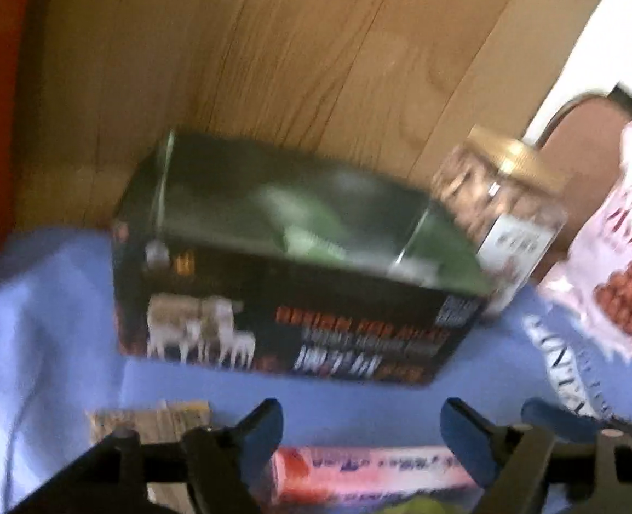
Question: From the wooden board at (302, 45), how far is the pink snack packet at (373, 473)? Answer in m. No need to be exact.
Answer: 0.27m

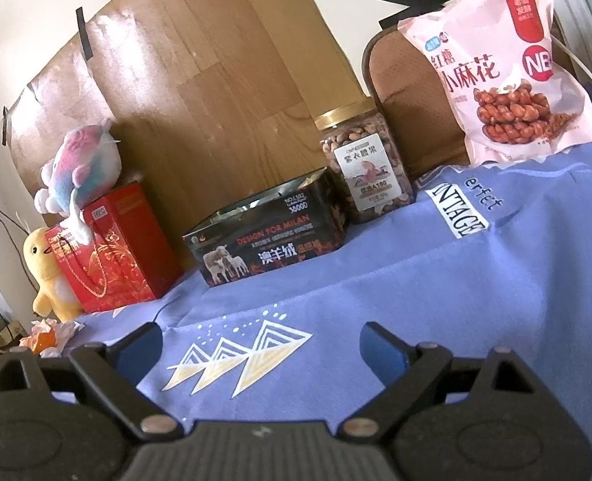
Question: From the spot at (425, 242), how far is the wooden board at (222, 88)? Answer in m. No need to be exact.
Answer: 0.39m

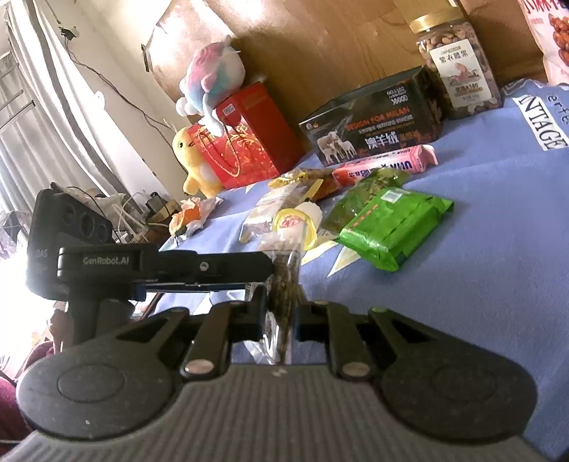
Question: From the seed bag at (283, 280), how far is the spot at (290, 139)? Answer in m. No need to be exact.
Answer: 0.46m

